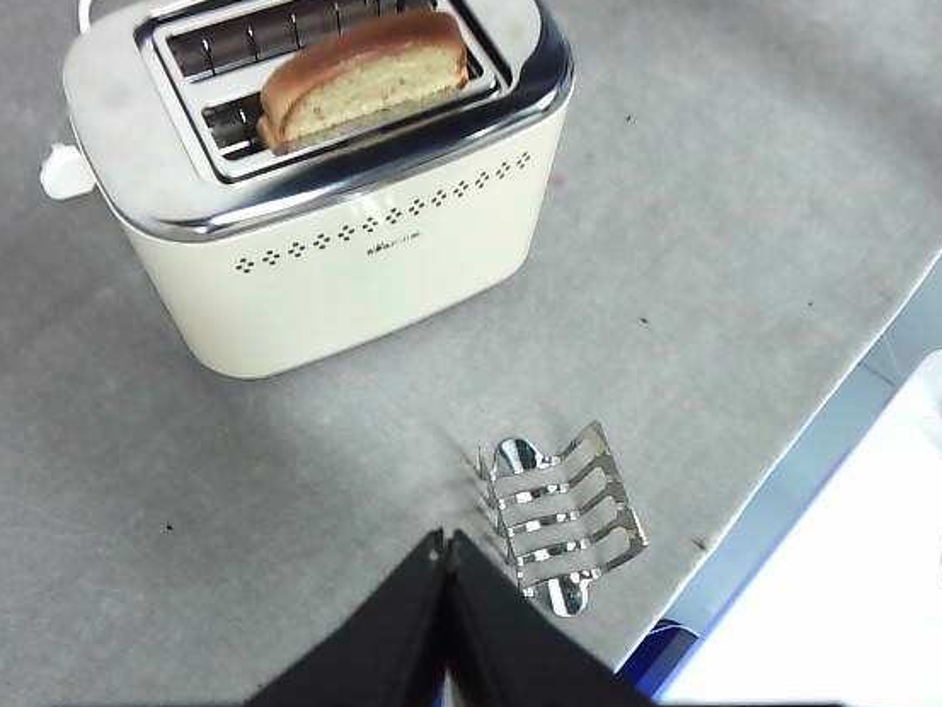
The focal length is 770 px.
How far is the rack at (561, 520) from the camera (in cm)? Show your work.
Physical span ≈ 9.4 cm
Opposite edges: (534, 445), (590, 584)
Apparent span = sqrt((590 - 534)^2 + (584 - 445)^2) = 150 px
Depth = focal length * physical span / apparent span = 770 * 9.4 / 150 = 48.3 cm
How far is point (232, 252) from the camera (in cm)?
37.3
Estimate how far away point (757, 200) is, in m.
0.604
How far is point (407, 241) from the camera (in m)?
0.430
